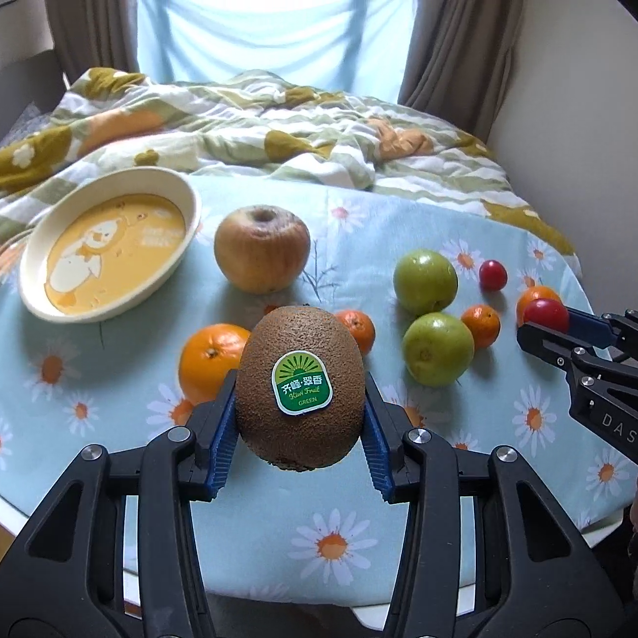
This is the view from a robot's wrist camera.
Q1. Tell me the width of the brown kiwi in the real world. (in centimetres)
A1. 4.3 cm

Q2. Width across the wrinkled apple, please. (in centimetres)
A2. 6.9 cm

Q3. Any idea how far the tomato located at (547, 315) is from the daisy tablecloth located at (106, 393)? (in centimetres)
A3. 30.7 cm

Q4. How far does the camera sit from the tomato? (in centimetres)
A4. 14.1 cm

Q5. What's the camera's distance to the rumpled quilt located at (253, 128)? (in centimetres)
A5. 67.9 cm

